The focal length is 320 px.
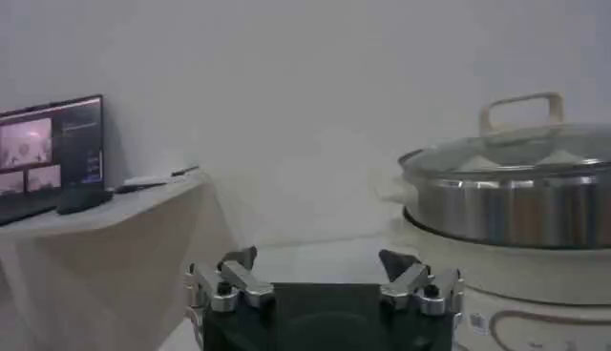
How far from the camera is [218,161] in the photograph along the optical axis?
1.437ft

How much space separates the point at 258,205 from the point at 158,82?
0.725 ft

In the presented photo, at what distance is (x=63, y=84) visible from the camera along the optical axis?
0.456m

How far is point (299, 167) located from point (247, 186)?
7.7 centimetres

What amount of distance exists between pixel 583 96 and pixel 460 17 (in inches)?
6.97

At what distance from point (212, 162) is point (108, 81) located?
19.1cm

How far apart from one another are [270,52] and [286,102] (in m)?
0.068

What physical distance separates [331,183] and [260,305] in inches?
12.45

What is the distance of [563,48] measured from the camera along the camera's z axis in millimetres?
377

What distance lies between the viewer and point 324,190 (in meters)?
0.428

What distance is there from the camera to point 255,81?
0.421m

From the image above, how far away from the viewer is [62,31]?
44.7 cm

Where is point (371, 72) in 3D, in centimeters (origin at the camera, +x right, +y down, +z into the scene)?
(8.4, -13.9, 40.6)

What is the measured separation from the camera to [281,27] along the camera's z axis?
411 millimetres

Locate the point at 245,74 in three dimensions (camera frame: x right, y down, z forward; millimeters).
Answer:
(-81, -141, 422)

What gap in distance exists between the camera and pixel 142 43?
43.3 cm

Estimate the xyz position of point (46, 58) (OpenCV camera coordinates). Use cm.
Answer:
(-37.8, -17.6, 45.5)

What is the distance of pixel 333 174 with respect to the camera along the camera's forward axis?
42.5 cm
